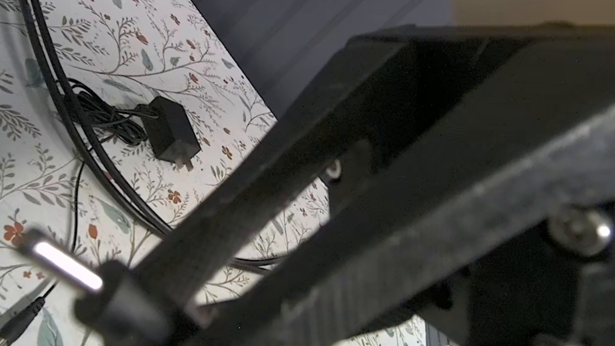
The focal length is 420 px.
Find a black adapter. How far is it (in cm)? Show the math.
Position in the image: (167, 127)
Edge pixels: (155, 98), (182, 163)
Apparent span = sqrt((182 - 155)^2 + (163 - 98)^2) = 70 px
Real span: about 5.8 cm
Depth = focal length * real span / apparent span = 420 * 5.8 / 70 = 34.8 cm
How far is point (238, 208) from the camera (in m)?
0.074
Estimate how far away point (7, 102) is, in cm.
27.2
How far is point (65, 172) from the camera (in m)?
0.278
